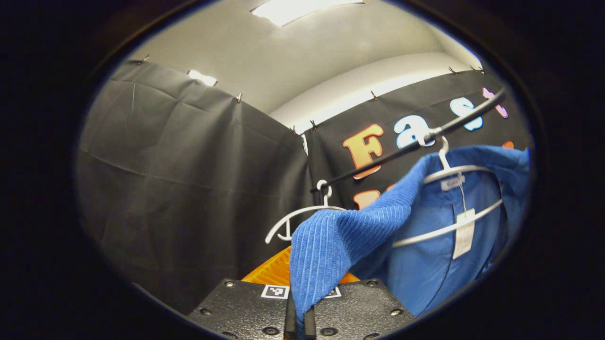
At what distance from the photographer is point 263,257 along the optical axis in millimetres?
542

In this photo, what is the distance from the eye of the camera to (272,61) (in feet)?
4.251

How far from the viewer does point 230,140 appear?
0.629 metres

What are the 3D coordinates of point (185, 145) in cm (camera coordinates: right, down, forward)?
(-44.1, -11.8, 44.3)

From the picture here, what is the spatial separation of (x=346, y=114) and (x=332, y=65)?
133.1 cm

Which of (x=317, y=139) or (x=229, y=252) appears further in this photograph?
(x=317, y=139)

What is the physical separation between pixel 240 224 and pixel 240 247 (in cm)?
10.7

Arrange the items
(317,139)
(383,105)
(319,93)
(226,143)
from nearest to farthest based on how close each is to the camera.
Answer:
1. (226,143)
2. (383,105)
3. (317,139)
4. (319,93)

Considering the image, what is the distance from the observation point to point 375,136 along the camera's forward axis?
0.754 m

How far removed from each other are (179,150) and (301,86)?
195.8 centimetres

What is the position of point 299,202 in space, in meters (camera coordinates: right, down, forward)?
(-0.014, 0.198, 0.860)

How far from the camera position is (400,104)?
672 millimetres

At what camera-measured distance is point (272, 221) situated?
0.667m

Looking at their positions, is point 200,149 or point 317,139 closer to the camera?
point 200,149

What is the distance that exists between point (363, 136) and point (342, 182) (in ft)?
1.083

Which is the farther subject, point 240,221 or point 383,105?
point 383,105

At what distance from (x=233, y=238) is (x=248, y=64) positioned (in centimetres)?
191.3

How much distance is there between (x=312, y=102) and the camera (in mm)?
1810

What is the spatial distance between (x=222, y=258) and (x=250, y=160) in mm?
508

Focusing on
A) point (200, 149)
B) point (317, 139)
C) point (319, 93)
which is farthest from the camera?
point (319, 93)

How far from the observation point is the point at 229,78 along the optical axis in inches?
53.20

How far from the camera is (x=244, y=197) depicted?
0.596 metres

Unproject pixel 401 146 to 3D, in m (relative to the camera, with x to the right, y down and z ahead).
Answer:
(0.511, -0.150, 0.645)
